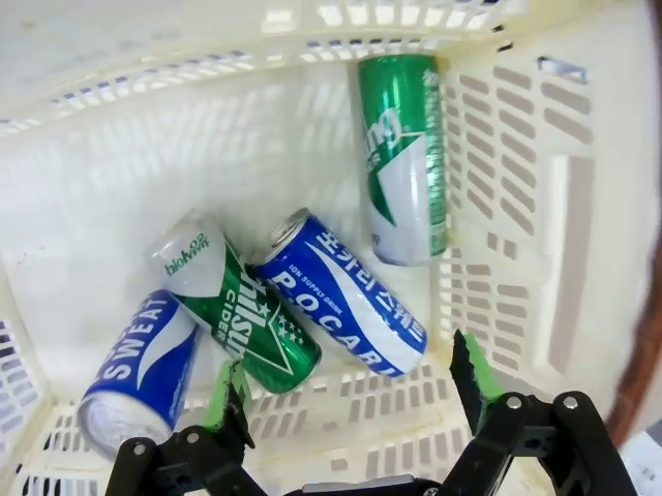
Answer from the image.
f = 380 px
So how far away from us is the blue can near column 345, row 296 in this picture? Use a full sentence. Along the camera's viewing axis, the blue can near column 345, row 296 is 23.3 cm out.
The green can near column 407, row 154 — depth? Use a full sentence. In this image, the depth of the green can near column 407, row 154 is roughly 21.6 cm.
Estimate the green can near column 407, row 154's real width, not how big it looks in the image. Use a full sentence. For the green can near column 407, row 154, the width is 4.9 cm.
